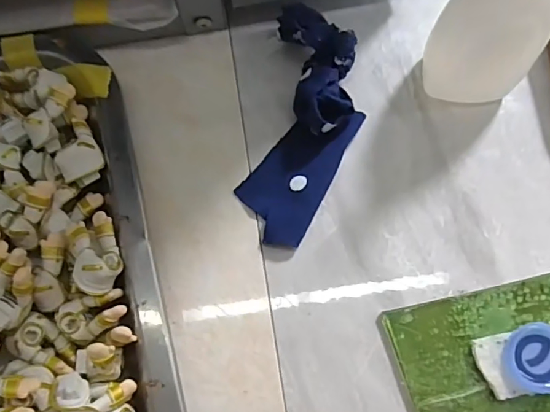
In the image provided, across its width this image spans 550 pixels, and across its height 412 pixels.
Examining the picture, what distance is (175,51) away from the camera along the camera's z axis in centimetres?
24.4

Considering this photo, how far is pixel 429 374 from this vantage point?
0.620 ft

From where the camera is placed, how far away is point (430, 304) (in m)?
0.20

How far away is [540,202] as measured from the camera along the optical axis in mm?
216

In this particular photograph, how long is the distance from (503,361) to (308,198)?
10.5cm

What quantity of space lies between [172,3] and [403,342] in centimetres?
18.2

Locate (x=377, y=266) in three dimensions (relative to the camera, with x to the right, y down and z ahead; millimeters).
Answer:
(45, 27, 209)

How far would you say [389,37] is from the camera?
24.4 centimetres

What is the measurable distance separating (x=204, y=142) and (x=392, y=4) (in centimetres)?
11.6

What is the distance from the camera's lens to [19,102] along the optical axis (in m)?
0.22

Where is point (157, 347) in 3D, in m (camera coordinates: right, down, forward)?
(-0.047, 0.056, 0.180)

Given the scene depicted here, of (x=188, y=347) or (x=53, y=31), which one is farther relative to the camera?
(x=53, y=31)

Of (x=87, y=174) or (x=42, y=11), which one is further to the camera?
(x=42, y=11)

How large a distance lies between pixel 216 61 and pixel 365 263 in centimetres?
12.3

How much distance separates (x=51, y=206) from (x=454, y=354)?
7.07 inches

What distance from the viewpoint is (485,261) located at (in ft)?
0.68

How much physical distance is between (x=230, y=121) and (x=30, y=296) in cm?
11.8

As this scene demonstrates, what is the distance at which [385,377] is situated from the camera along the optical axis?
0.19 meters

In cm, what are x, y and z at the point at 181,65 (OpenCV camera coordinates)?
(-4.6, -6.8, 24.2)

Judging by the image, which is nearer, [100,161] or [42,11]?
[100,161]

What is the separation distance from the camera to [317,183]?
215 millimetres
